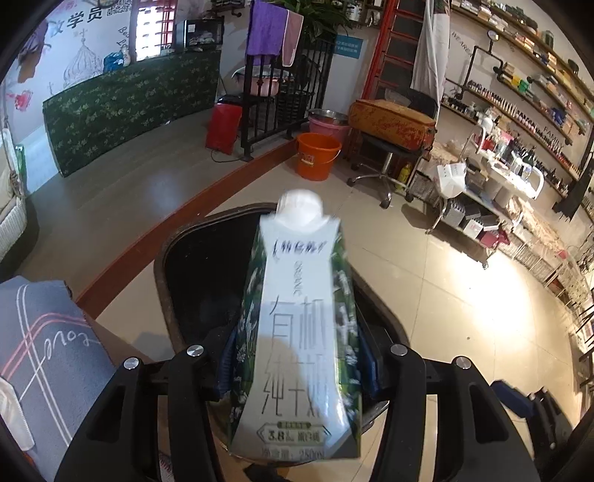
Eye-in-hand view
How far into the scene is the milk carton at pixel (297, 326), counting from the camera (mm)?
The depth is 80 mm.

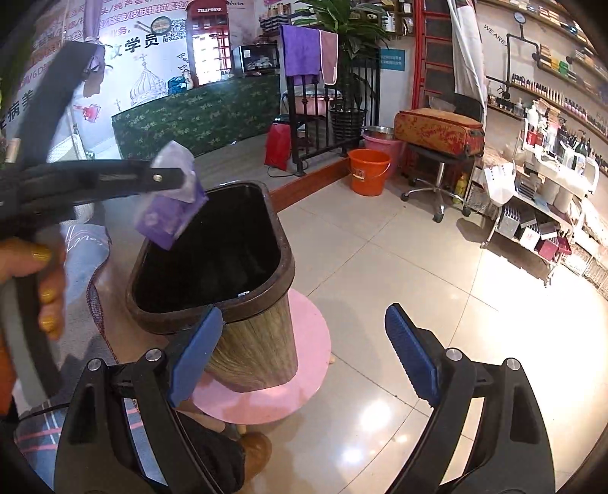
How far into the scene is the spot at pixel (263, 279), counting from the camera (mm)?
The depth is 544 mm.

